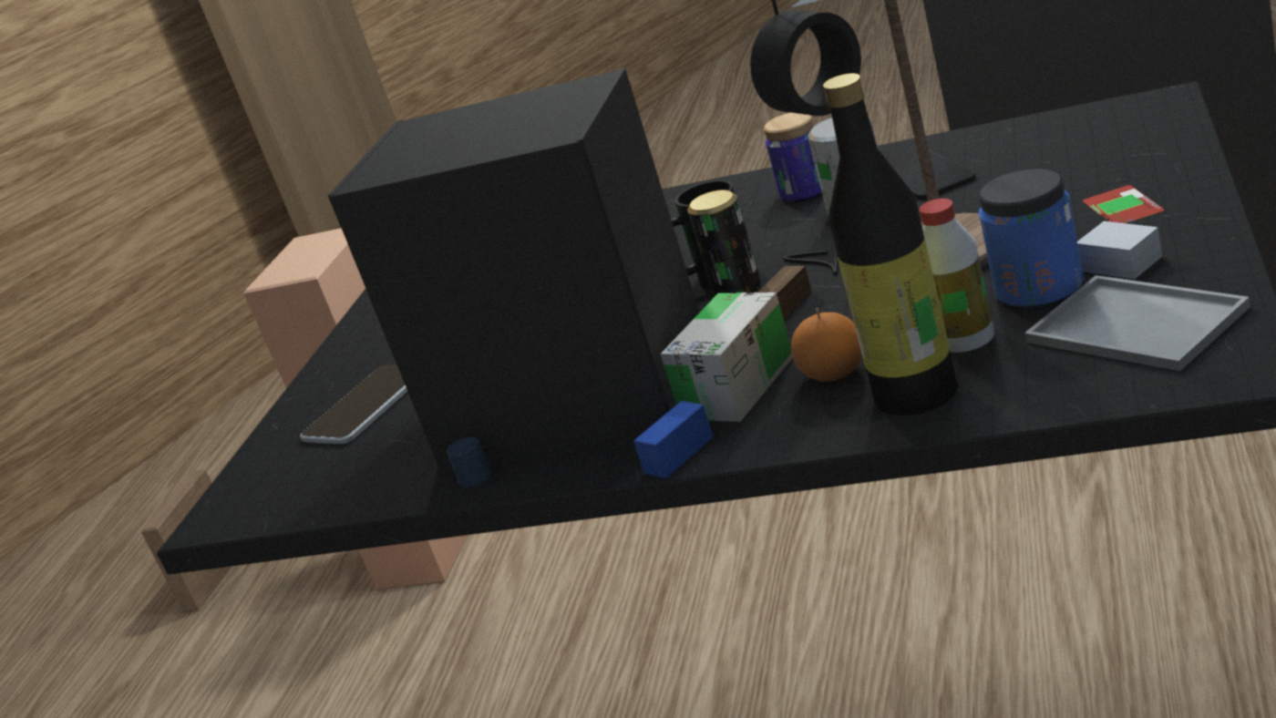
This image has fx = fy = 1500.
Farther one, the jar at [792, 157] or the tray at [1138, 322]?
[1] the tray
[2] the jar
-> 2
Checking: how far is the box at [729, 354] from the block at [789, 287]?
[1] 21 centimetres
[2] 5 centimetres
[3] 11 centimetres
-> 1
What distance is the block at [789, 287] from the camera at?
[1] 79 centimetres
[2] 157 centimetres
[3] 39 centimetres
-> 2
quick check: the surface at [1263, 557] or the box at [729, 354] closer to cam?
[1] the surface at [1263, 557]
[2] the box at [729, 354]
-> 2
How far off is the surface at [850, 276] from the tray at [1138, 322]?
[1] 19 centimetres
[2] 28 centimetres
-> 2
Say whether the surface at [161, 25] sits closer to the lens than the surface at [566, 384] does.
[1] Yes
[2] No
-> 2
Please report the distance between the lens and the surface at [850, 276].
[1] 128 centimetres
[2] 30 centimetres
[3] 62 centimetres
-> 1
For this image, determine the depth of the surface at [162, 556].
[1] 220 centimetres
[2] 320 centimetres
[3] 151 centimetres
-> 3
